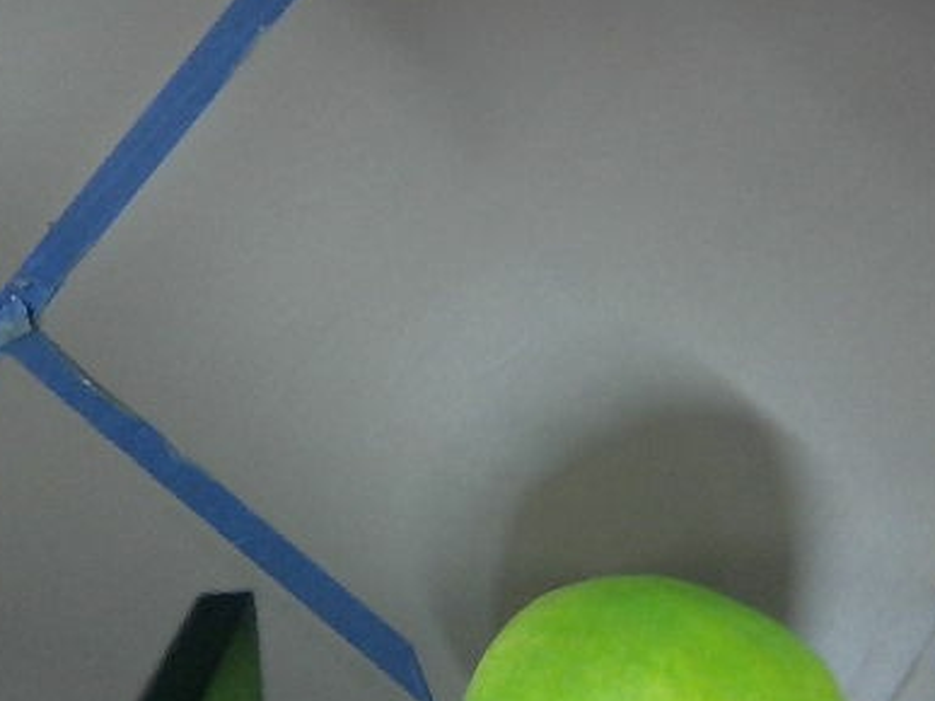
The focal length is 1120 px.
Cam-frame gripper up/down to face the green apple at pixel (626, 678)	down
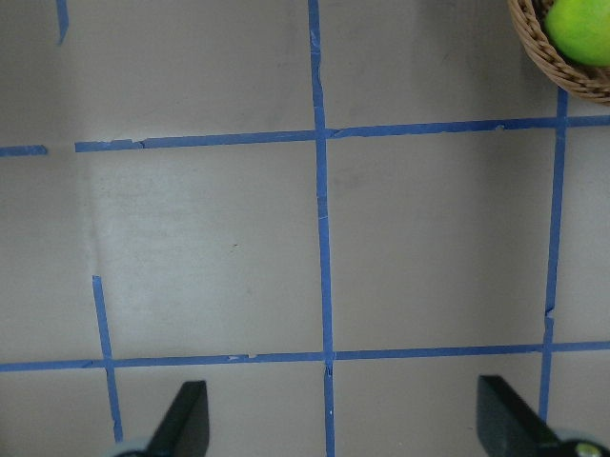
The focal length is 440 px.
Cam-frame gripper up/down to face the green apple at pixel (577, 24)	up
